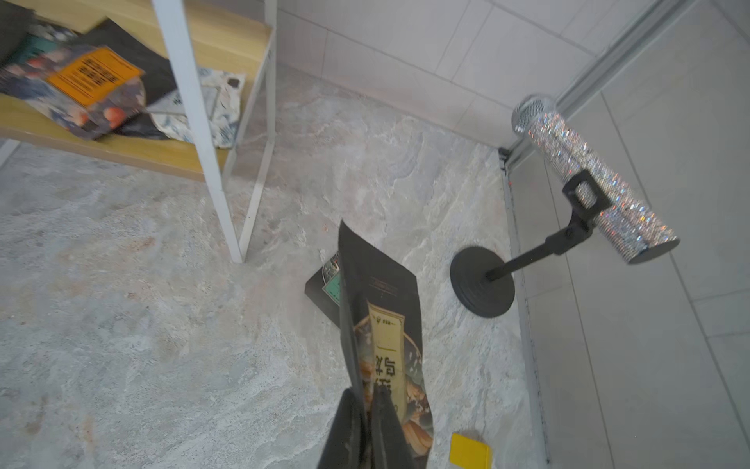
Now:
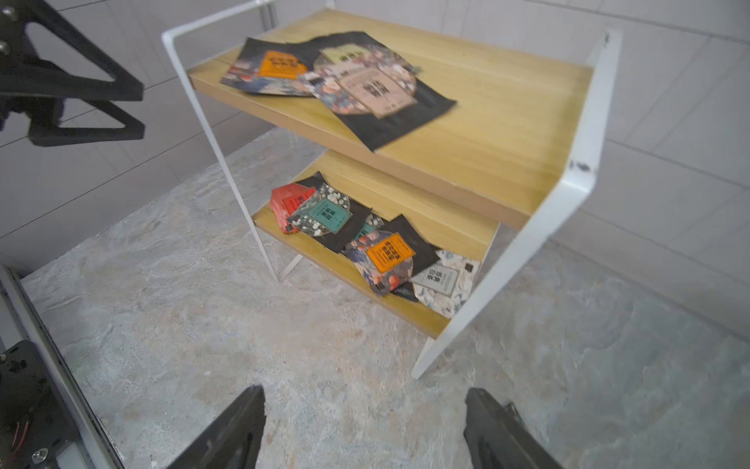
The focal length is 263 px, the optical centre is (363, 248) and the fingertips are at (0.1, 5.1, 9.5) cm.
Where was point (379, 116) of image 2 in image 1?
out of view
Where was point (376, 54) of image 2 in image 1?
out of view
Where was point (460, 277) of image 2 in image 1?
[223, 95]
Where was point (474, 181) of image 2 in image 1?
out of view
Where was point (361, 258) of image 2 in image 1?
[39, 91]
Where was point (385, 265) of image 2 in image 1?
[90, 94]
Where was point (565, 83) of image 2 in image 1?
out of view
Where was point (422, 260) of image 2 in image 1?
[159, 80]
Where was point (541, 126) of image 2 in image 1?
out of view
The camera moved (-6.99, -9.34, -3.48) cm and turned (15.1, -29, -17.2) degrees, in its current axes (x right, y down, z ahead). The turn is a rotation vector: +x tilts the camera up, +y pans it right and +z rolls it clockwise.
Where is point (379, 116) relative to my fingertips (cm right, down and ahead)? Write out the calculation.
Match in image 1: out of view, so can't triangulate
Estimated depth ~ 17.7 cm
Right of the camera ~ 1.1 cm
Down from the camera ~ -8.3 cm
From the fingertips = (right, down, depth) - fingertips = (1.1, -8.3, 17.7) - (0.1, 5.1, 9.5) = (1.0, -13.4, 8.2) cm
Between the fingers? no
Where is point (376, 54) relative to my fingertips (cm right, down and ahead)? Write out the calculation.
Match in image 1: out of view, so can't triangulate
Estimated depth ~ 22.8 cm
Right of the camera ~ 1.2 cm
Down from the camera ~ -15.7 cm
From the fingertips = (right, down, depth) - fingertips = (1.2, -15.7, 22.8) - (0.1, 5.1, 9.5) = (1.1, -20.8, 13.3) cm
Between the fingers? no
